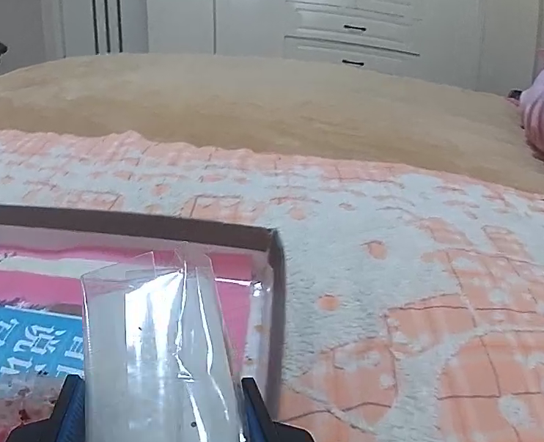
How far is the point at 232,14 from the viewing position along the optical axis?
2378 mm

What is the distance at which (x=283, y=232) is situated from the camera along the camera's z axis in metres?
0.364

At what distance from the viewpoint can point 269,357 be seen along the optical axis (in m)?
0.219

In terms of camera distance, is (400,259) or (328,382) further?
(400,259)

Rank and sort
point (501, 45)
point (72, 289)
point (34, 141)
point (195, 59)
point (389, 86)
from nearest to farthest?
point (72, 289), point (34, 141), point (389, 86), point (195, 59), point (501, 45)

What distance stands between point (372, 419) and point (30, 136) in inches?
22.16

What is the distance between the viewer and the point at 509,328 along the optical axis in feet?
0.949

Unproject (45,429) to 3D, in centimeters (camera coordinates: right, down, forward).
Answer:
(-4.6, 4.4, 7.9)

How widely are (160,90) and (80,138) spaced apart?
1.235 feet

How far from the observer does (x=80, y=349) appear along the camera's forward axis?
22.6cm

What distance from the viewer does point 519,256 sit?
389 mm

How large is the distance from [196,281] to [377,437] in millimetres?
134

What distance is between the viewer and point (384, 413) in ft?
0.702

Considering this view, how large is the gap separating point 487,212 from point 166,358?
46.0 centimetres

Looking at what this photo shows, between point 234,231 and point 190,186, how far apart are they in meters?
0.136

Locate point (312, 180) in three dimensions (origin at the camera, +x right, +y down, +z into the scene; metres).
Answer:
(0.044, -0.043, 0.478)

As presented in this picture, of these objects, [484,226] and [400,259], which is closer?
[400,259]

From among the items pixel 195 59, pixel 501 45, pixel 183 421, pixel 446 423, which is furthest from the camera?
pixel 501 45

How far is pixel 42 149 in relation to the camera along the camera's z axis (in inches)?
20.24

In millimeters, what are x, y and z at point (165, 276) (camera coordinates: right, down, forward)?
(-32, 17, 134)

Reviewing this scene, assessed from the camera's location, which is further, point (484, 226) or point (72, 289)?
point (484, 226)

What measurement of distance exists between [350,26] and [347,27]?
0.020 m

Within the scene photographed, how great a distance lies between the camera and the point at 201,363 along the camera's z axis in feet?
0.372
